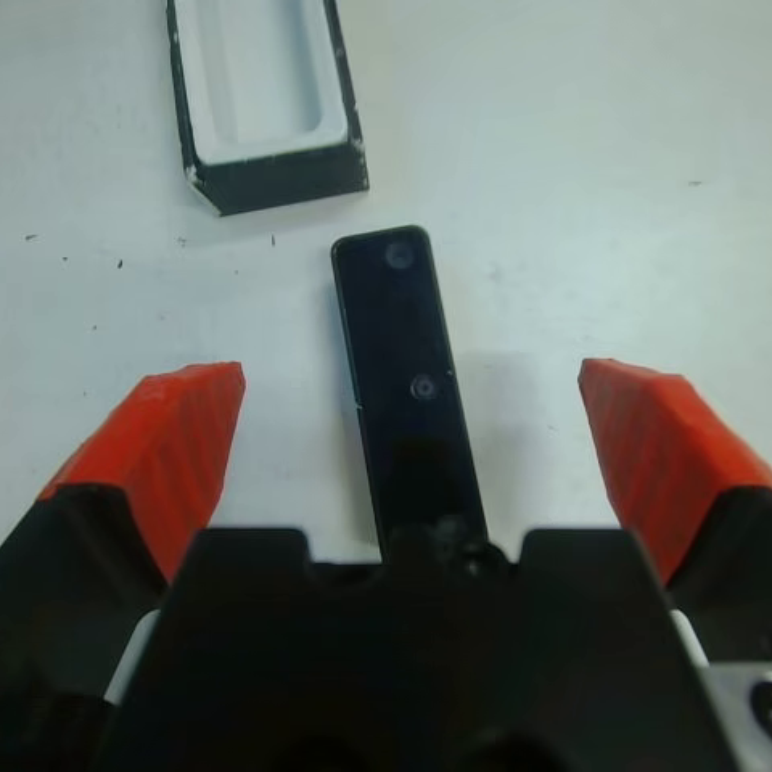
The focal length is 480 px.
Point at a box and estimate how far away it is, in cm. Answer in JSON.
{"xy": [259, 102], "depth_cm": 14.8}
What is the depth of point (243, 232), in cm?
14.8
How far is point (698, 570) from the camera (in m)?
0.080
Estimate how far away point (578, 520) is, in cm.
13.6
